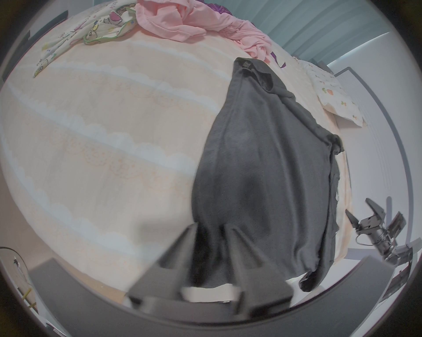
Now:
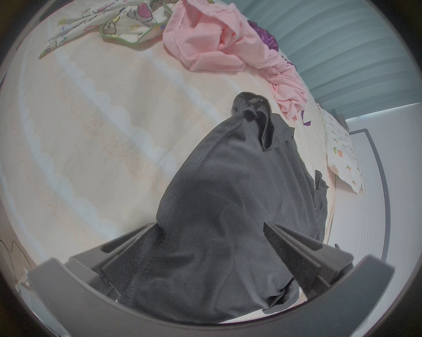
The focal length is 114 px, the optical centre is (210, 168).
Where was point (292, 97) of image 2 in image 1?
[255, 42]
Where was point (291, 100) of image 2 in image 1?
[255, 45]
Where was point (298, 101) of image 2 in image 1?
[262, 43]
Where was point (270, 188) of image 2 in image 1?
[262, 102]
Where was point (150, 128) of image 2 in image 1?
[145, 71]
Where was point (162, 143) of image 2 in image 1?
[156, 77]
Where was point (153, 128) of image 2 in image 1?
[147, 71]
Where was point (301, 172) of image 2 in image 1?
[289, 97]
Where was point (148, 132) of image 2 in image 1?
[144, 74]
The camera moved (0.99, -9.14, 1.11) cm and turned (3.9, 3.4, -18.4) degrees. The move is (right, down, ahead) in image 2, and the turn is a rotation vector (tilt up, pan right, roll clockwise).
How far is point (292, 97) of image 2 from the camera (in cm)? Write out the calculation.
Match in image 1: (255, 42)
Lens distortion: too large to triangulate
Depth ~ 19.5 cm
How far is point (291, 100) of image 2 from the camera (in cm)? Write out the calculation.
Match in image 1: (255, 45)
Lens distortion: too large to triangulate
Depth ~ 20.0 cm
